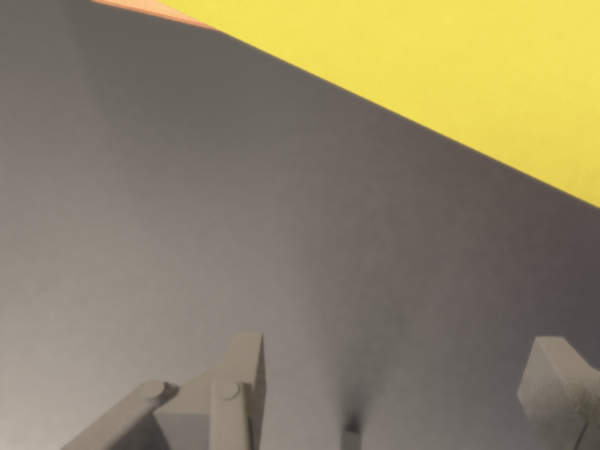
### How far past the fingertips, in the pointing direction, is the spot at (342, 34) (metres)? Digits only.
0.112

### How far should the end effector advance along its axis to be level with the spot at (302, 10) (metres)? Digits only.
0.113

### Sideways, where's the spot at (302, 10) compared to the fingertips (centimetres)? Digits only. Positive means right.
-2.6

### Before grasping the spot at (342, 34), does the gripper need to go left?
Yes

